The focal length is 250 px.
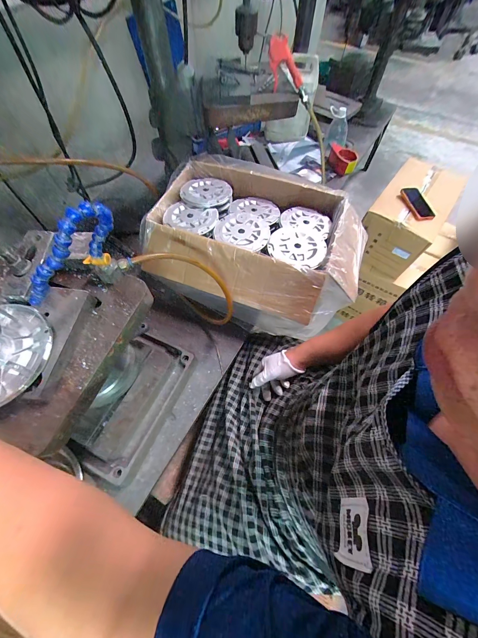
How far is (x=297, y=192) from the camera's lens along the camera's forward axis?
66.0 centimetres

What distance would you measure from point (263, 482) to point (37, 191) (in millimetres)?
1145

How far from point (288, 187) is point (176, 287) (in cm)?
38.9

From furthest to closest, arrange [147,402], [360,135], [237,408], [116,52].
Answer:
1. [360,135]
2. [116,52]
3. [237,408]
4. [147,402]

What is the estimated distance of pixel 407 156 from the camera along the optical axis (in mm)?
2032

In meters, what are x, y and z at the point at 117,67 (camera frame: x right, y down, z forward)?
(-0.442, -0.913, 0.924)

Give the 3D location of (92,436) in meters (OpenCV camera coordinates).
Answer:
(-0.303, 0.243, 0.526)

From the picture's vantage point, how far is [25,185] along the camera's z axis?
0.861 metres

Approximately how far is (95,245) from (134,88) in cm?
105.4

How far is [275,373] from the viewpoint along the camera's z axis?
0.544 metres

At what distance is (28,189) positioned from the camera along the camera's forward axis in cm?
87.5

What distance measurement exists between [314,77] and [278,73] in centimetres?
34.4

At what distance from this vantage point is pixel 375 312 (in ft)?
1.558

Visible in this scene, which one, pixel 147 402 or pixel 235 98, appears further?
pixel 235 98

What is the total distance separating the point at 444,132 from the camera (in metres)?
2.006

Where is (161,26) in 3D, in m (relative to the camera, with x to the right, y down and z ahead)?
(-0.191, -0.723, 0.630)

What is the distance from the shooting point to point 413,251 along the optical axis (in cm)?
93.6

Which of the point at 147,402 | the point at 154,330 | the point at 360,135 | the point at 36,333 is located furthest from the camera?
the point at 360,135

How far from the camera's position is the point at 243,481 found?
1.608 feet

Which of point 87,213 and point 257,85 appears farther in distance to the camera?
point 257,85

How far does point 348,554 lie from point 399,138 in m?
2.677

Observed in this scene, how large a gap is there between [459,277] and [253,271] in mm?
388
